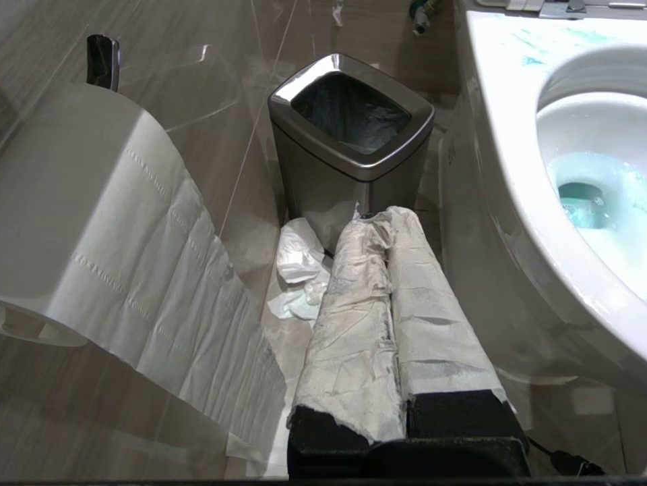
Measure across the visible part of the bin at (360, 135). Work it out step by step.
Physical span ≈ 26.1 cm
Opposite edges: (283, 180), (424, 99)
Span in the image = √((424 − 283)² + (180 − 99)²) = 163 px
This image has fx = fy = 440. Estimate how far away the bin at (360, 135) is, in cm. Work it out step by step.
Distance from the camera = focal length × physical span ÷ span in the image = 440 × 26.1 ÷ 163 = 70.5 cm
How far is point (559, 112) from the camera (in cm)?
53.6
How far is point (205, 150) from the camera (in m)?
0.479
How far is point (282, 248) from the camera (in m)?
0.831
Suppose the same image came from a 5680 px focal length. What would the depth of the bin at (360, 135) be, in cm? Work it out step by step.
Distance from the camera = focal length × physical span ÷ span in the image = 5680 × 26.1 ÷ 163 = 909.5 cm
